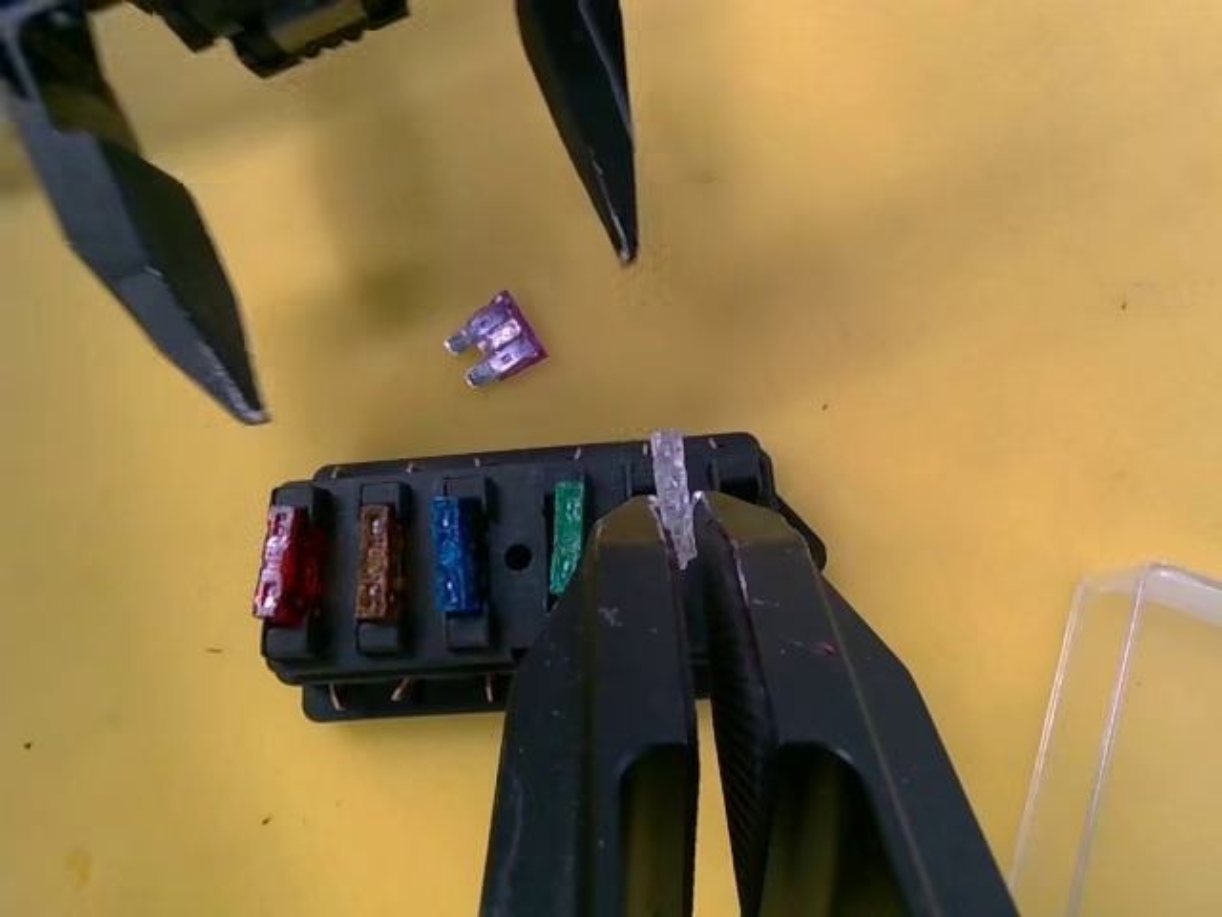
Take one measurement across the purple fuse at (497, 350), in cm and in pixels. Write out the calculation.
Real size: about 1.7 cm
Opposite edges: (474, 313), (512, 373)
Size in the image = sqrt((512 - 474)^2 + (373 - 313)^2) = 71 px
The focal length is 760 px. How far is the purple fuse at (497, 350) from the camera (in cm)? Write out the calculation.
Depth = focal length * real size / size in the image = 760 * 1.7 / 71 = 18.2 cm
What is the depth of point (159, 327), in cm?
12.0
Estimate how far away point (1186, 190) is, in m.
0.178
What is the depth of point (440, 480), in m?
0.136
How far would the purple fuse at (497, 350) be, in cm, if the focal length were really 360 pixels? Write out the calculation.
Depth = focal length * real size / size in the image = 360 * 1.7 / 71 = 8.6 cm
